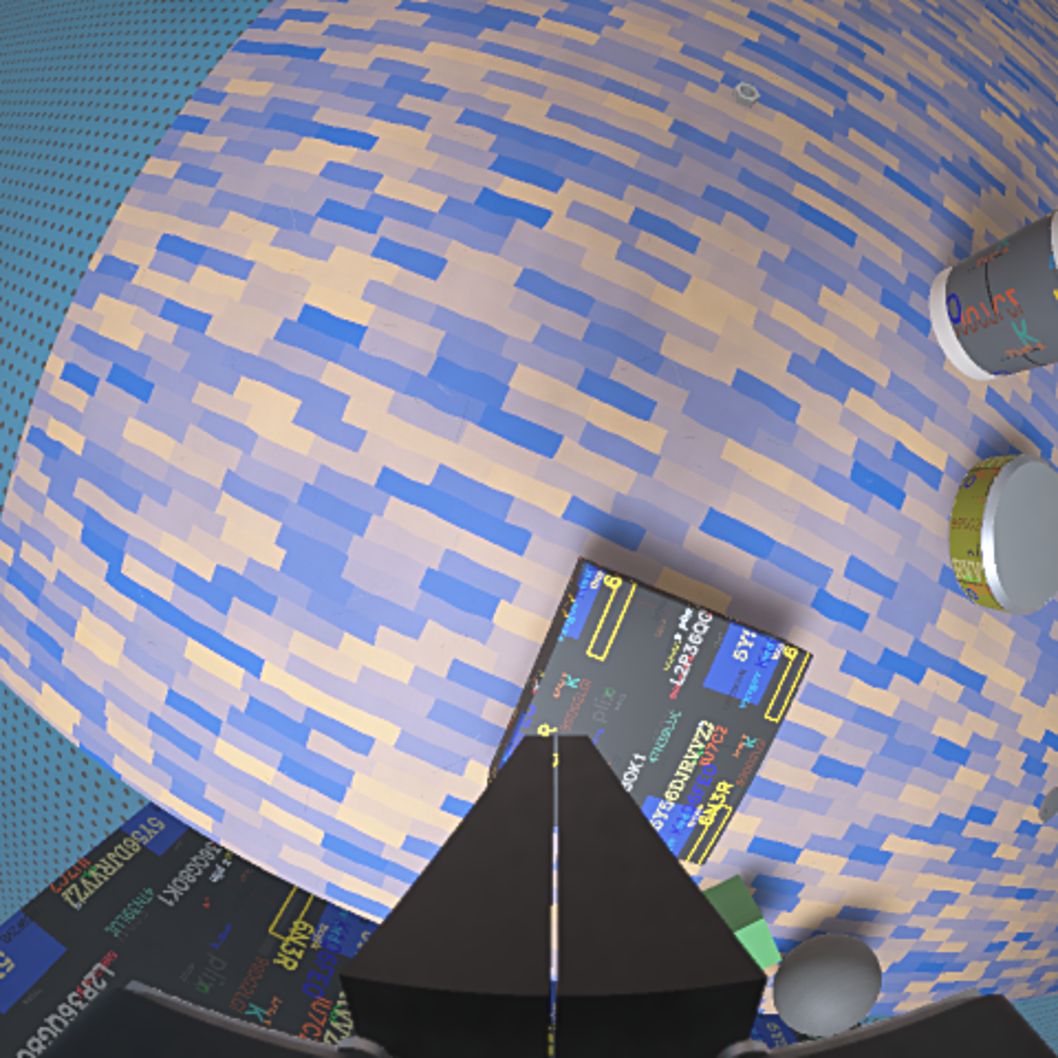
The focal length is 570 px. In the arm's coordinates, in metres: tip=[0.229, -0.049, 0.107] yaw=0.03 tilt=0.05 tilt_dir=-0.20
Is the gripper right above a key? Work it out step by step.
Key: pixel (1054, 801)
Where the gripper would land: (544, 665)
Offset right in the image ≈ 0.375 m
Offset up in the image ≈ -0.151 m
Image right, in the arm's axes = (cos(yaw), sin(yaw)) = (cos(0.03), sin(0.03)) = (1.000, 0.030)
Image up, in the arm's axes = (-sin(yaw), cos(yaw)) = (-0.030, 1.000)
Move = offset right * image right + offset up * image up = 0.375 * (1.000, 0.030) + (-0.151) * (-0.030, 1.000) = (0.380, -0.140) m
Goal = tip + move = (0.229, -0.049) + (0.380, -0.140) = (0.609, -0.189) m
Length of the move = sqrt(0.380^2 + (-0.140)^2) = 0.405 m
Lined up (within 0.02 m)? 0.405 >= 0.02, so no
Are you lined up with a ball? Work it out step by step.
Ball: pixel (827, 984)
Where the gripper would land: (544, 665)
Offset right in the image ≈ 0.150 m
Offset up in the image ≈ -0.192 m
Image right, in the arm's axes = (cos(yaw), sin(yaw)) = (cos(0.03), sin(0.03)) = (1.000, 0.030)
Image up, in the arm's axes = (-sin(yaw), cos(yaw)) = (-0.030, 1.000)
Move = offset right * image right + offset up * image up = 0.150 * (1.000, 0.030) + (-0.192) * (-0.030, 1.000) = (0.156, -0.188) m
Goal = tip + move = (0.229, -0.049) + (0.156, -0.188) = (0.385, -0.237) m
Length of the move = sqrt(0.156^2 + (-0.188)^2) = 0.244 m
Lined up (within 0.02 m)? 0.244 >= 0.02, so no
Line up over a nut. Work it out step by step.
Nut: pixel (748, 91)
Where the gripper would land: (544, 665)
Offset right in the image ≈ 0.115 m
Offset up in the image ≈ 0.293 m
Image right, in the arm's axes = (cos(yaw), sin(yaw)) = (cos(0.03), sin(0.03)) = (1.000, 0.030)
Image up, in the arm's axes = (-sin(yaw), cos(yaw)) = (-0.030, 1.000)
Move = offset right * image right + offset up * image up = 0.115 * (1.000, 0.030) + 0.293 * (-0.030, 1.000) = (0.106, 0.296) m
Goal = tip + move = (0.229, -0.049) + (0.106, 0.296) = (0.335, 0.247) m
Length of the move = sqrt(0.106^2 + 0.296^2) = 0.314 m
Lined up before moving (within 0.02 m)? 0.314 >= 0.02, so no
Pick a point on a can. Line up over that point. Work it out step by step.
Can: pixel (1010, 534)
Where the gripper would land: (544, 665)
Offset right in the image ≈ 0.233 m
Offset up in the image ≈ 0.048 m
Image right, in the arm's axes = (cos(yaw), sin(yaw)) = (cos(0.03), sin(0.03)) = (1.000, 0.030)
Image up, in the arm's axes = (-sin(yaw), cos(yaw)) = (-0.030, 1.000)
Move = offset right * image right + offset up * image up = 0.233 * (1.000, 0.030) + 0.048 * (-0.030, 1.000) = (0.232, 0.055) m
Goal = tip + move = (0.229, -0.049) + (0.232, 0.055) = (0.461, 0.006) m
Length of the move = sqrt(0.232^2 + 0.055^2) = 0.238 m
Lined up before moving (within 0.02 m)? 0.238 >= 0.02, so no
